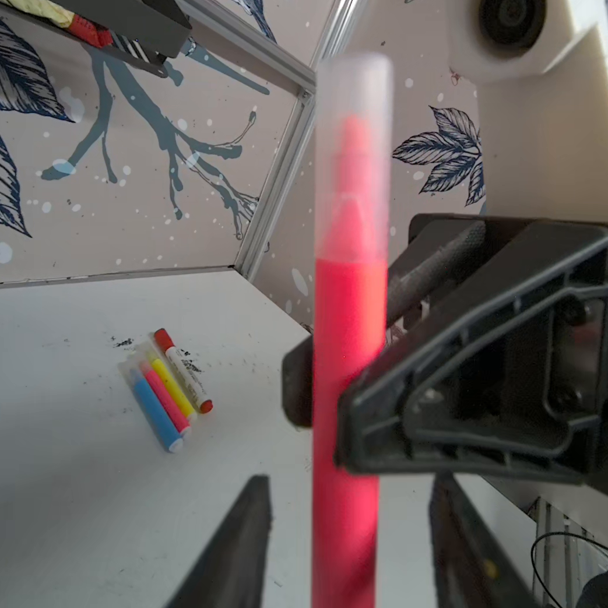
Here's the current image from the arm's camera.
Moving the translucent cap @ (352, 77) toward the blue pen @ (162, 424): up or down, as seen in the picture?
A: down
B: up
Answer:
A: down
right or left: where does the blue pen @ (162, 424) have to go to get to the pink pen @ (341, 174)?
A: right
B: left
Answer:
A: right
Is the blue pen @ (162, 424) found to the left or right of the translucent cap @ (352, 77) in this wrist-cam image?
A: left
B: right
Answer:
A: left
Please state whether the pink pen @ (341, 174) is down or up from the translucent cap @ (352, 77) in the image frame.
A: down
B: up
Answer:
A: down
